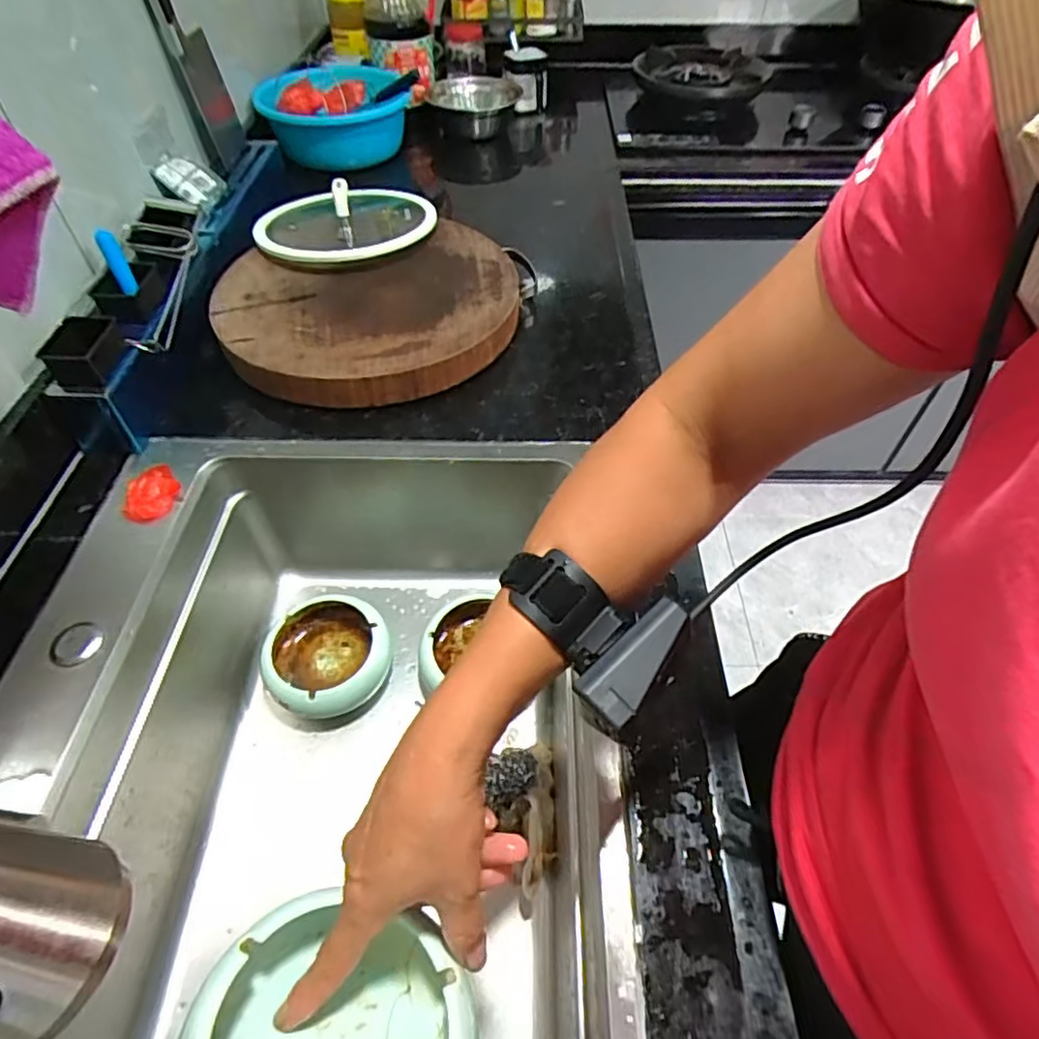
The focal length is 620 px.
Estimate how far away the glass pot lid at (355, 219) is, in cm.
79.9
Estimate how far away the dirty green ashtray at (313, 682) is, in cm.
65.7
